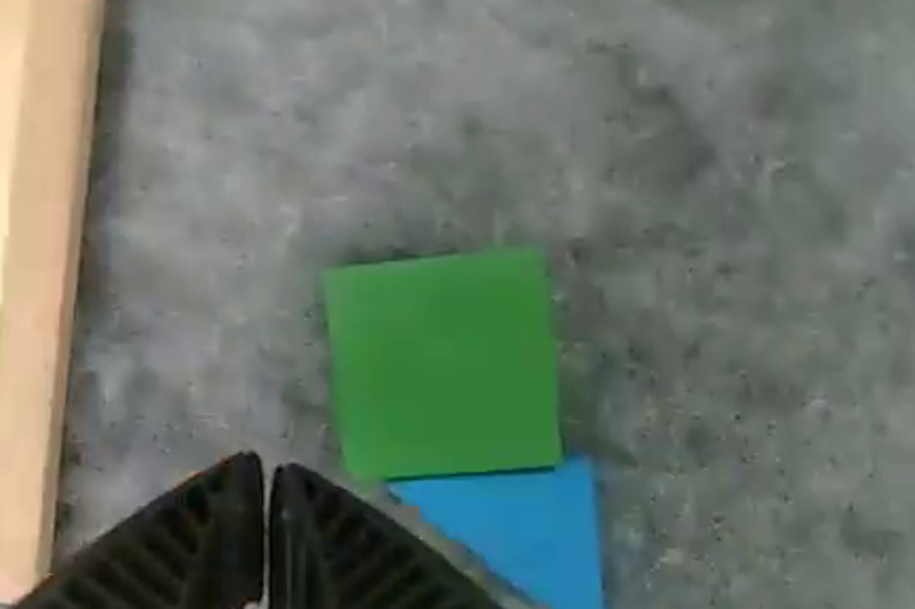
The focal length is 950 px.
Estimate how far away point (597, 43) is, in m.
0.16
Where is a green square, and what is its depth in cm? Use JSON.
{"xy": [445, 361], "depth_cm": 15.5}
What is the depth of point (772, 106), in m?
0.17
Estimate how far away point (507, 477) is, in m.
0.16
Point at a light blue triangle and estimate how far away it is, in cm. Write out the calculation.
Location: (530, 538)
Edge pixels: (494, 571), (584, 457)
Size in the image = sqrt((584 - 494)**2 + (571 - 457)**2) = 145 px
Real size ~ 2.4 cm
Depth = focal length * real size / size in the image = 950 * 2.4 / 145 = 15.7 cm
